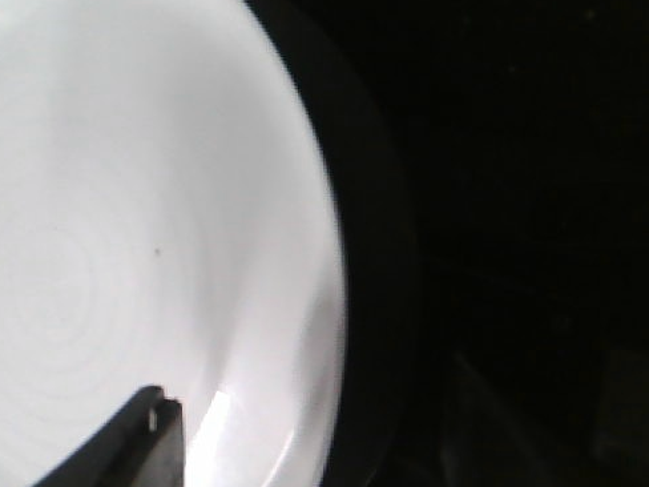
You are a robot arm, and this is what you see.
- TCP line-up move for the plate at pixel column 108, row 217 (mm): left 50 and up 21
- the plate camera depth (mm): 162
